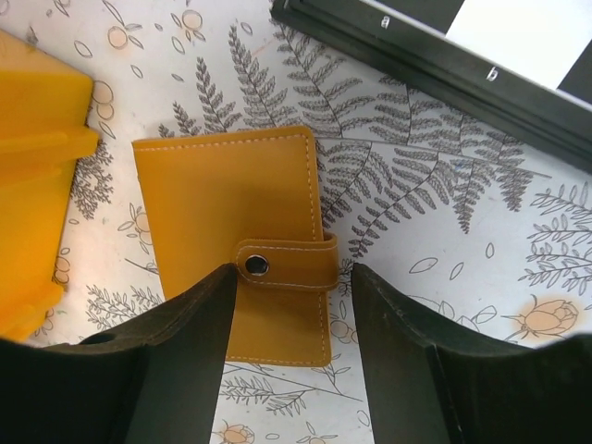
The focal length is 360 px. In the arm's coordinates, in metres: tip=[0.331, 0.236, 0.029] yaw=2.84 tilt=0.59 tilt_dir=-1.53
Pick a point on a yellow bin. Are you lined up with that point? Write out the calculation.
Yellow bin: pixel (43, 92)
Going straight down, the gripper lands at: (292, 273)
Error right in the image ≈ -0.090 m
Error up in the image ≈ 0.070 m
Image right, in the arm's axes = (cos(yaw), sin(yaw)) = (cos(2.84), sin(2.84)) = (-0.955, 0.297)
Image up, in the arm's axes = (-sin(yaw), cos(yaw)) = (-0.297, -0.955)
Move = error right × image right + error up × image up = -0.090 × (-0.955, 0.297) + 0.070 × (-0.297, -0.955) = (0.065, -0.094) m
New position = tip + move = (0.331, 0.236) + (0.065, -0.094) = (0.396, 0.142) m
Length of the move = √(0.065² + (-0.094)²) = 0.114 m
Lined up (within 0.02 m)? 0.114 ≥ 0.02, so no
